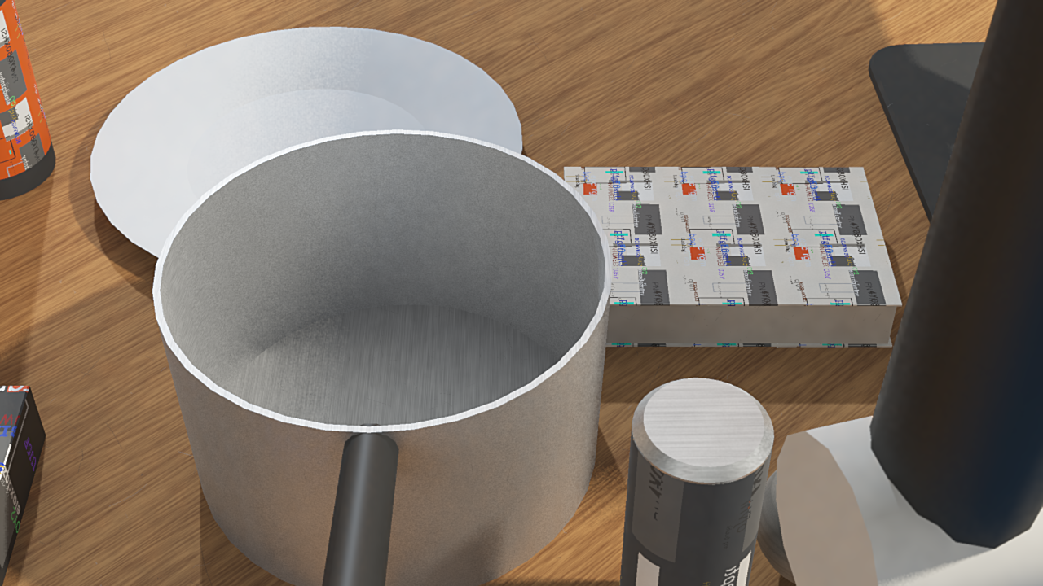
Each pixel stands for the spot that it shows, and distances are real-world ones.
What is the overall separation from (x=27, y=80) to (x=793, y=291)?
1.467 feet

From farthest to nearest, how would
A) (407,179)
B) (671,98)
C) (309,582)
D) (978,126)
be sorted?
(671,98), (407,179), (309,582), (978,126)

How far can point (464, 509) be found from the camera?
0.607 metres

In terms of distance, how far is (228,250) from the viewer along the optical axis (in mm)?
698

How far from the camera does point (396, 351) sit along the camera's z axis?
0.754 meters

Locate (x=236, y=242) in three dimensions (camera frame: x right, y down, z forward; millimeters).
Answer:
(-138, -24, 702)

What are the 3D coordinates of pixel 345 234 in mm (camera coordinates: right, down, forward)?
(-90, -30, 743)

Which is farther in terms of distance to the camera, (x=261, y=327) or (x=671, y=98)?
(x=671, y=98)

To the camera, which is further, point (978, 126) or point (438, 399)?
point (438, 399)

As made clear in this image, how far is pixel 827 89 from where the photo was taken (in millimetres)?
940

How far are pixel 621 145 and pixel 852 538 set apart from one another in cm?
52.4

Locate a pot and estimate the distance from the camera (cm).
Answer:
[389,336], 76.2 cm

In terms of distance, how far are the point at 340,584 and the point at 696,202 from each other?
382mm

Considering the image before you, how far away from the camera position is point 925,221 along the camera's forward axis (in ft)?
2.754

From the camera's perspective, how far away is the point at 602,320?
61.5 cm

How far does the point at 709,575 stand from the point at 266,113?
1.562 ft

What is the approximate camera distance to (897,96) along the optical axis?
91.6 centimetres

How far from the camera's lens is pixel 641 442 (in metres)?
0.537
